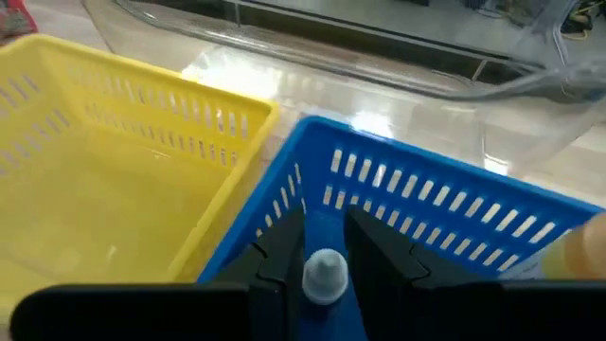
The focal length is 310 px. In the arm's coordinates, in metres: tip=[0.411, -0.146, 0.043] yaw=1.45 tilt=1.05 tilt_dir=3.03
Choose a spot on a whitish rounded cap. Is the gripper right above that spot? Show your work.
Whitish rounded cap: pixel (324, 275)
Where the gripper would land: (325, 276)
Offset right in the image ~ -0.002 m
Offset up in the image ~ -0.014 m
Image right, in the arm's axes = (cos(yaw), sin(yaw)) = (cos(1.45), sin(1.45)) = (0.121, 0.993)
Image up, in the arm's axes = (-sin(yaw), cos(yaw)) = (-0.993, 0.121)
Move = offset right * image right + offset up * image up = -0.002 * (0.121, 0.993) + (-0.014) * (-0.993, 0.121) = (0.014, -0.004) m
Goal = tip + move = (0.411, -0.146) + (0.014, -0.004) = (0.425, -0.150) m
Length of the move = sqrt(0.014**2 + (-0.004)**2) = 0.015 m
Lined up (within 0.02 m)? 0.015 < 0.02, so yes
